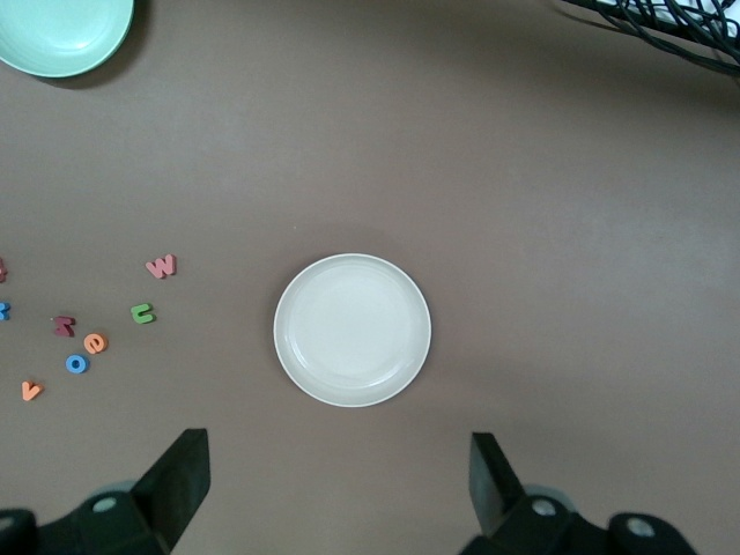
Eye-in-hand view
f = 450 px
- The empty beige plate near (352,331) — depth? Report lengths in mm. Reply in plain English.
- About 585 mm.
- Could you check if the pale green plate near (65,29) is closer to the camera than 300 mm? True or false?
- false
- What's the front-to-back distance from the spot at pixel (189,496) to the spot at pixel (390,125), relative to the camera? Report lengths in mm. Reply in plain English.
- by 433 mm
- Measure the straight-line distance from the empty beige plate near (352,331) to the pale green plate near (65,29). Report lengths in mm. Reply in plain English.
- I get 510 mm.
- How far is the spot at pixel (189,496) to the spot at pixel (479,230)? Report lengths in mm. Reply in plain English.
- approx 504 mm
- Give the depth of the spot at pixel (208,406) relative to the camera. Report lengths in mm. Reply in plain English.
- I'd estimate 599 mm.
